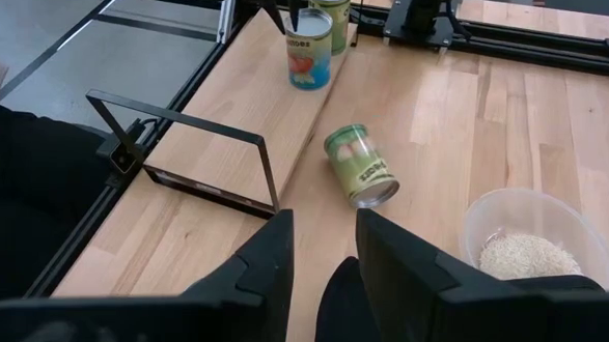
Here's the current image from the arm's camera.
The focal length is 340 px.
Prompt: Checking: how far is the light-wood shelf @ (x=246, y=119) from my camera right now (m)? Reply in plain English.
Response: Somewhere near 0.493 m.

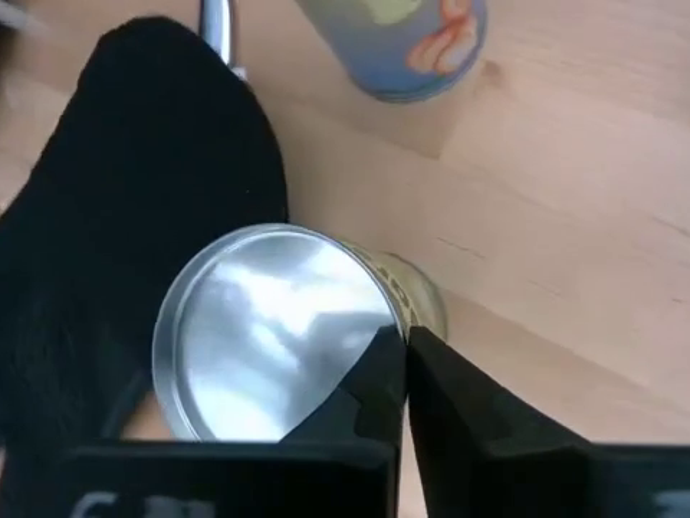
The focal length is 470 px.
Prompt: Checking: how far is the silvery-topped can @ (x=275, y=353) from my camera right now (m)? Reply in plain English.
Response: Somewhere near 0.120 m.

